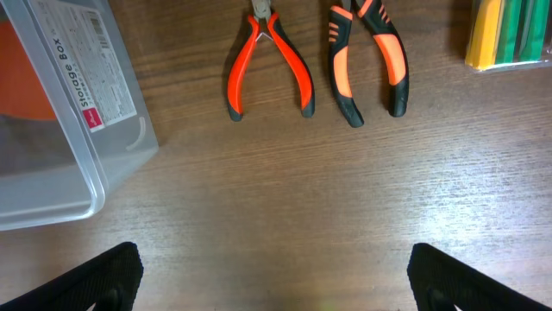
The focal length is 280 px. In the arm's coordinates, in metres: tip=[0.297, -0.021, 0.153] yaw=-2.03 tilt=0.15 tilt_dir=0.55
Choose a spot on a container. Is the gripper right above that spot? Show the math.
Container: pixel (78, 135)
Going straight down, the gripper lands at: (298, 131)
Offset right in the picture ≈ -0.127 m
Offset up in the picture ≈ 0.018 m
Picture right, in the arm's axes = (cos(yaw), sin(yaw)) = (cos(-2.03), sin(-2.03)) = (-0.443, -0.896)
Picture up, in the arm's axes = (-sin(yaw), cos(yaw)) = (0.896, -0.443)
Move = offset right · picture right + offset up · picture up = -0.127 · (-0.443, -0.896) + 0.018 · (0.896, -0.443) = (0.072, 0.106) m
Goal = tip + move = (0.297, -0.021) + (0.072, 0.106) = (0.369, 0.085) m
Length of the move = √(0.072² + 0.106²) = 0.128 m
Lined up (within 0.02 m)? 0.128 ≥ 0.02, so no
